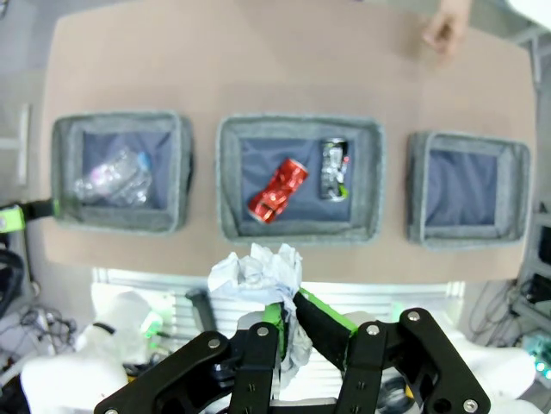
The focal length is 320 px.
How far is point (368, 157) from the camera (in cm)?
57.0
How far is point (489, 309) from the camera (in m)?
1.626
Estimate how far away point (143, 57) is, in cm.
56.0
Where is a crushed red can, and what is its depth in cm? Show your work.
Position in the image: (270, 202)
Opposite edges: (255, 219), (302, 164)
Span in the image = √((302 - 255)² + (219 - 164)²) = 72 px
Real span ≈ 12.6 cm
Depth = focal length × real span / span in the image = 320 × 12.6 / 72 = 56.0 cm
